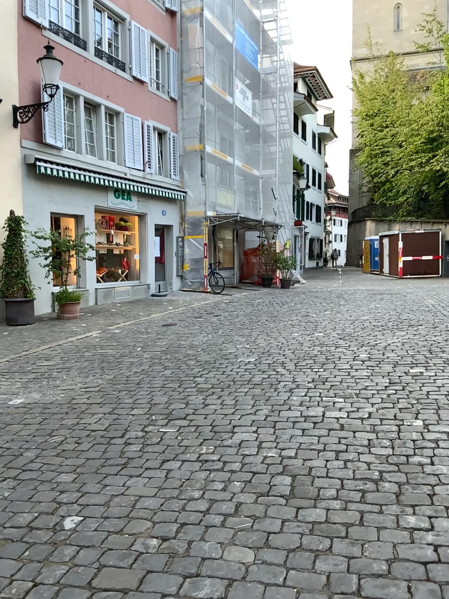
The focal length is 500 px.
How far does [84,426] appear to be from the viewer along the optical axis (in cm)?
406

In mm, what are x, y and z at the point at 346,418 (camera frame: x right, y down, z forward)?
(914, 916, 3770)

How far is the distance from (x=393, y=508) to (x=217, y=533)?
2.91ft

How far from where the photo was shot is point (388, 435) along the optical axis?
134 inches

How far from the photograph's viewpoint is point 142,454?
3.39 m

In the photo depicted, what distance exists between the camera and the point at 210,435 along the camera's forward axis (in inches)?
143

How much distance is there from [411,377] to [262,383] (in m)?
1.42

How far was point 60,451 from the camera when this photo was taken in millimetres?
3551

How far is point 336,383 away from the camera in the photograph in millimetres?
4695

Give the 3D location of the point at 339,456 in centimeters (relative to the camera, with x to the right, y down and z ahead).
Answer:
(72, 100, 313)

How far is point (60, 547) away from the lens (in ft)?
7.81

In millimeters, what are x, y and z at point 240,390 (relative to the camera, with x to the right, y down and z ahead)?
(146, 878, 4703)

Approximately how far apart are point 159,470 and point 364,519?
51.2 inches

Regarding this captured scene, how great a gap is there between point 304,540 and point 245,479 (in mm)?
685

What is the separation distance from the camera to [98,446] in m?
3.58

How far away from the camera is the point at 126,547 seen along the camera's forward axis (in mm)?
2326
